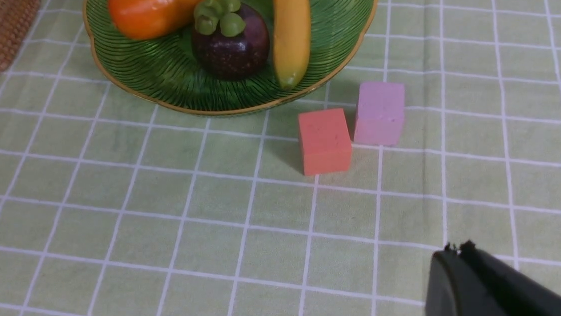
[request] the depth at the plate located at <160, 81>? Answer in a sentence.
[reply] The depth is 40.5 centimetres.
[request] the depth at the point at <69, 43>? Answer in a sentence.
[reply] The depth is 43.7 centimetres.
[request] the depth at the point at <469, 14>? Answer in a sentence.
[reply] The depth is 42.9 centimetres.
[request] the depth at the point at <187, 85>? Answer in a sentence.
[reply] The depth is 40.5 centimetres.
[request] the depth at the point at <377, 22>? Answer in a sentence.
[reply] The depth is 43.2 centimetres.
[request] the depth at the point at <36, 180>? Answer in a sentence.
[reply] The depth is 36.9 centimetres.
